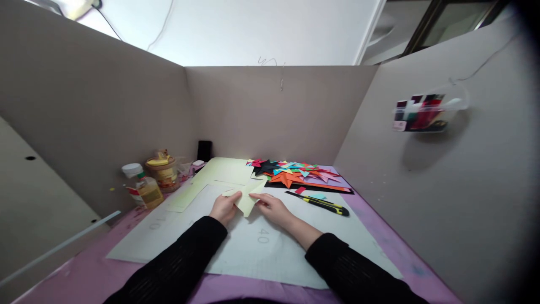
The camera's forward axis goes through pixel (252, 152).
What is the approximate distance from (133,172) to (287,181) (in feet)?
1.726

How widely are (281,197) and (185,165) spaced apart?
0.455m

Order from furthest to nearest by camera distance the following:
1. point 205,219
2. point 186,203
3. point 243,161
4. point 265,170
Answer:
point 243,161 > point 265,170 > point 186,203 > point 205,219

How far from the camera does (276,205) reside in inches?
14.21

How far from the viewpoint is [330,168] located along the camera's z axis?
0.729m

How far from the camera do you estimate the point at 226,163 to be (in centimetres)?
73.3

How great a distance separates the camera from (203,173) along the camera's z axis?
637 mm

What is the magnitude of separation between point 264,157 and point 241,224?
484 millimetres

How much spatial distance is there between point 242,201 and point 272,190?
17.0 cm

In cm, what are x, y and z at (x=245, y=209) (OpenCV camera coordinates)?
(-2.2, 22.3, 38.9)

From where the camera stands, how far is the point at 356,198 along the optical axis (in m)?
0.521

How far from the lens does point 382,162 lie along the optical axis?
0.433 m

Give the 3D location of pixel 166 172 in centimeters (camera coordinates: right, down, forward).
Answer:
(-29.8, 9.1, 45.8)

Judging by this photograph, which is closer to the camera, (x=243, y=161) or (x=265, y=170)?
(x=265, y=170)

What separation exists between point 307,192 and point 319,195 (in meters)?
0.042

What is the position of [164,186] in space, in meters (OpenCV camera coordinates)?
(-0.322, 0.166, 0.486)

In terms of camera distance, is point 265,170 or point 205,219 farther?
point 265,170

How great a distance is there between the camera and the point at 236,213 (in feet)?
1.324

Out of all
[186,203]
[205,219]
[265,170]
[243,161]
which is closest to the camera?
[205,219]

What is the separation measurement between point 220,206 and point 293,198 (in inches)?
10.53

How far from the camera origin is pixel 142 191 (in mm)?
394

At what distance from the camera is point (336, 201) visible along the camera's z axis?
1.591 feet
